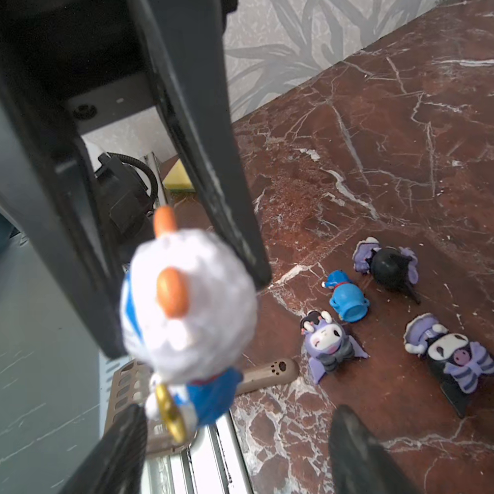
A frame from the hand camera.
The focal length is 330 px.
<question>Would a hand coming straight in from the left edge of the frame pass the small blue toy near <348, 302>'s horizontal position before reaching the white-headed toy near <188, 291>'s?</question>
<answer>no</answer>
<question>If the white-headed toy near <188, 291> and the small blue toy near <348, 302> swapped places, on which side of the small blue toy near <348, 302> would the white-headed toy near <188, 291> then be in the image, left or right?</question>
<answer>right</answer>
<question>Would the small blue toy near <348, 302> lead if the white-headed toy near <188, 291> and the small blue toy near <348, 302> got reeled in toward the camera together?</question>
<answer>no</answer>
